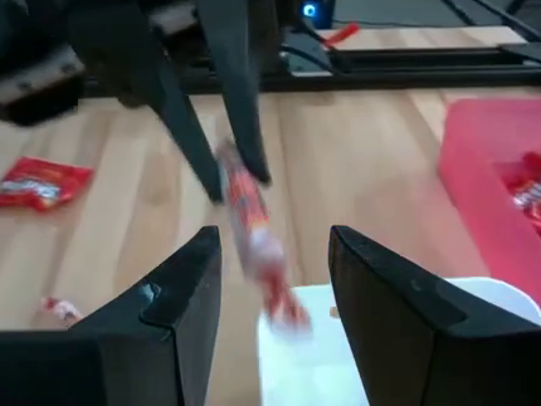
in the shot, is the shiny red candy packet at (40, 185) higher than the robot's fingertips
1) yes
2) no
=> 1
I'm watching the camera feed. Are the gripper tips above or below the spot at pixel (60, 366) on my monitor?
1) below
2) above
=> 2
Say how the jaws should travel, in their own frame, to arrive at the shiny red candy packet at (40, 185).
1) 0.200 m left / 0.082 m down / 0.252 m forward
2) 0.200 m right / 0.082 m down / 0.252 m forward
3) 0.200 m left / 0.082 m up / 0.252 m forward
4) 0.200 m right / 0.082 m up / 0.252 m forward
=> 1
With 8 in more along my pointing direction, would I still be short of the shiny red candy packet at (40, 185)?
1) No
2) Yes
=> 2
